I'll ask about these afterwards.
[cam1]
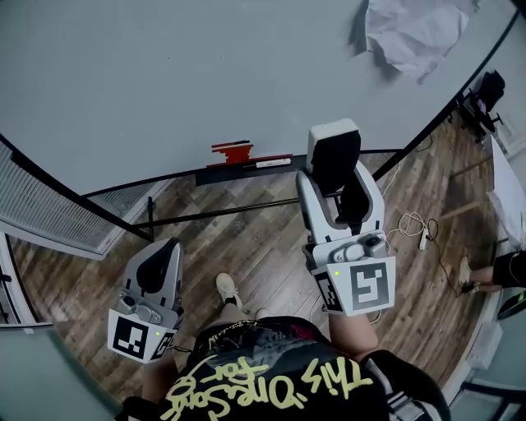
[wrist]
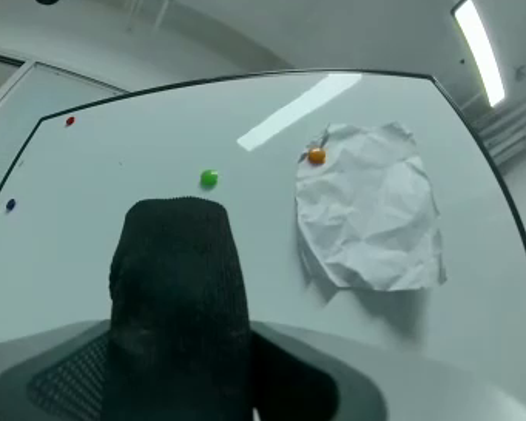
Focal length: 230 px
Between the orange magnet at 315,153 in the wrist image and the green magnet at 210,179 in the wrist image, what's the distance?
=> Approx. 18.7cm
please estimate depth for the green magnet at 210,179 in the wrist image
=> Approx. 38.9cm
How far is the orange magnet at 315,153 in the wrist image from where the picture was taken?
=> Approx. 42.1cm
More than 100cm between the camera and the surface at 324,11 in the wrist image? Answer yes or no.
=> Yes
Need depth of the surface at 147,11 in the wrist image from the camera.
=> Approx. 179.0cm
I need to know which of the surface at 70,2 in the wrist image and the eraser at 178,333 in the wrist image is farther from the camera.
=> The surface at 70,2 in the wrist image
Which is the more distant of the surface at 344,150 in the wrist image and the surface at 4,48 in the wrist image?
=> The surface at 4,48 in the wrist image
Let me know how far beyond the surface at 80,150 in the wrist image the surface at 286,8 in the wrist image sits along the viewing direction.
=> Approx. 157.2cm
